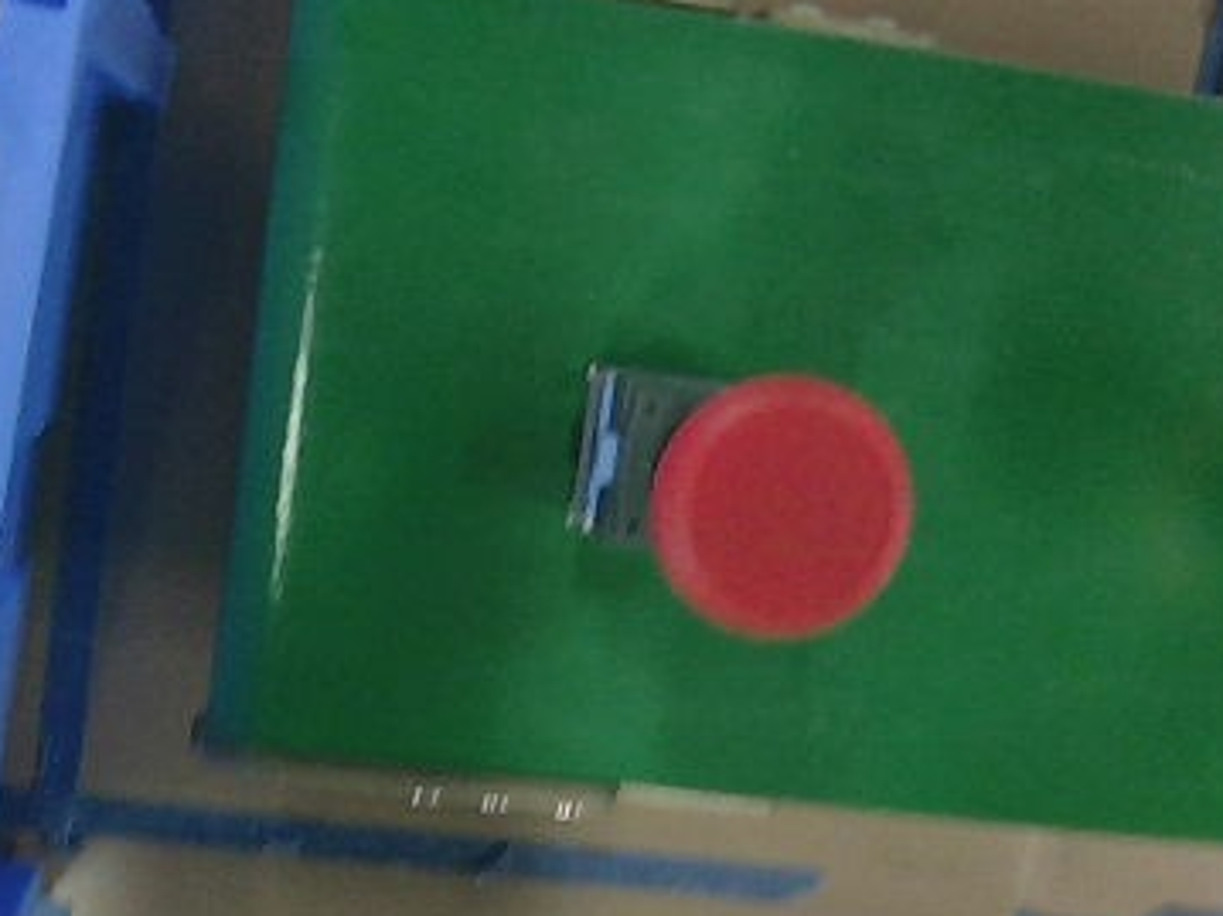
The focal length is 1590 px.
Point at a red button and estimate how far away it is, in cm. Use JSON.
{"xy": [781, 495], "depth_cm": 27.1}
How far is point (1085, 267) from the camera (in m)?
0.316
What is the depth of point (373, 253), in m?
0.303
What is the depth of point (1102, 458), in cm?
32.3
